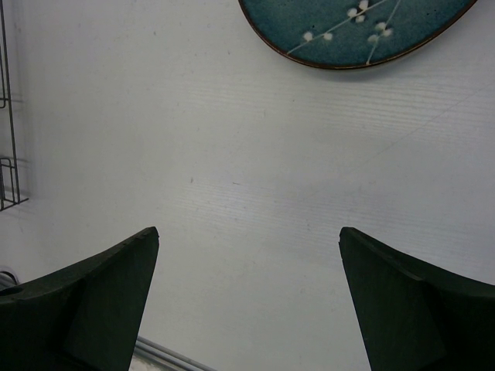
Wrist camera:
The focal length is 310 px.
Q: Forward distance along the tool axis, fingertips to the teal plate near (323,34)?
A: In the gripper's forward direction, the gap from the tips to the teal plate measures 0.187 metres.
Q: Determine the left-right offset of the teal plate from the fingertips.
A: With respect to the gripper tips, the lateral displacement of the teal plate is 0.065 metres right.
